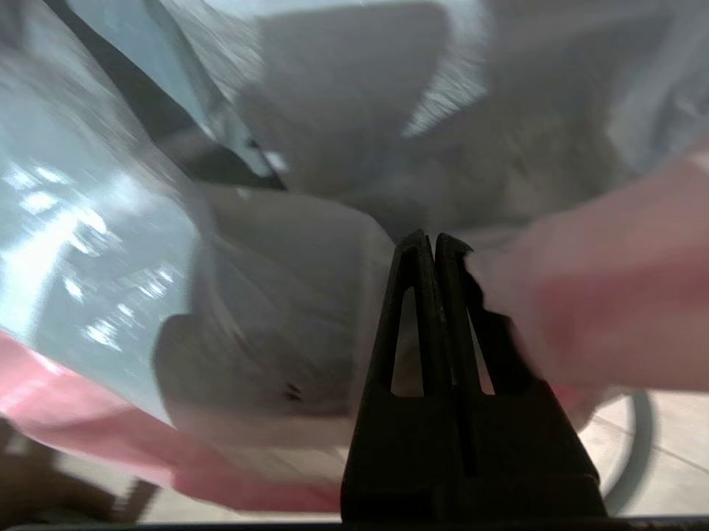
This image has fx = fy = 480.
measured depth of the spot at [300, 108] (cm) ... 16
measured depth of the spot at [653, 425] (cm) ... 43
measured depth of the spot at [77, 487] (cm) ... 44
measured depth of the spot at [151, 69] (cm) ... 16
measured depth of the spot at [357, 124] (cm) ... 16
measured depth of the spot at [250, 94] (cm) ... 16
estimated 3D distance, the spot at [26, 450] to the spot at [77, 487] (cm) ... 5
